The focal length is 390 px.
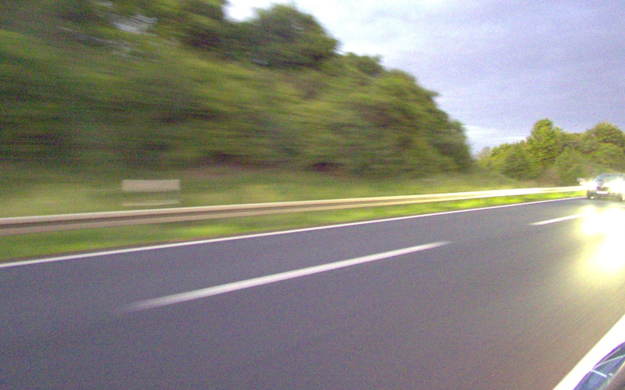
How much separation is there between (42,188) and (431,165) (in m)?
21.3

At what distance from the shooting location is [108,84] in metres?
13.5

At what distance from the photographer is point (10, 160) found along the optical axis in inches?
453

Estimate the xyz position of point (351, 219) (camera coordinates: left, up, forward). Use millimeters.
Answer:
(-1278, -757, 13086)

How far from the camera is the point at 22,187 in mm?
10691

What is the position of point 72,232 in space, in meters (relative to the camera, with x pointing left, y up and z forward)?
(5.58, -0.84, 8.84)

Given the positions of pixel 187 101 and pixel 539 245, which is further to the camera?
pixel 187 101

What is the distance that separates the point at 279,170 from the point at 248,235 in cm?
915

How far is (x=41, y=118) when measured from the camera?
11.7 meters

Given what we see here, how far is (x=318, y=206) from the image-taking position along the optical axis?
12.2 meters

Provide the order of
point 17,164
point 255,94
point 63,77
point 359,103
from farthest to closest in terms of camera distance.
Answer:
point 359,103
point 255,94
point 63,77
point 17,164

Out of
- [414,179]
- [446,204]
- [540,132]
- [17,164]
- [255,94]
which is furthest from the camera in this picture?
[540,132]

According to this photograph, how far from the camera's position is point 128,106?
47.2 feet

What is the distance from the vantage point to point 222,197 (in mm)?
14002

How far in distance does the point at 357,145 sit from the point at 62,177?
45.8 ft

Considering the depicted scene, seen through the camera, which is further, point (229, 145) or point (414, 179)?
point (414, 179)

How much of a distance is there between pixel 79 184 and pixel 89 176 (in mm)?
702

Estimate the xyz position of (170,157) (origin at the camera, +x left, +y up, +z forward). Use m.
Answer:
(5.52, 1.39, 14.92)

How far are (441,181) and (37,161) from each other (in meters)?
21.6

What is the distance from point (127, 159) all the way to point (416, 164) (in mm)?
16679

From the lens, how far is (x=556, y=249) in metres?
8.40

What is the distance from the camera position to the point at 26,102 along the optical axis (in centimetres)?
1264

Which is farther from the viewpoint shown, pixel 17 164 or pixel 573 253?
pixel 17 164
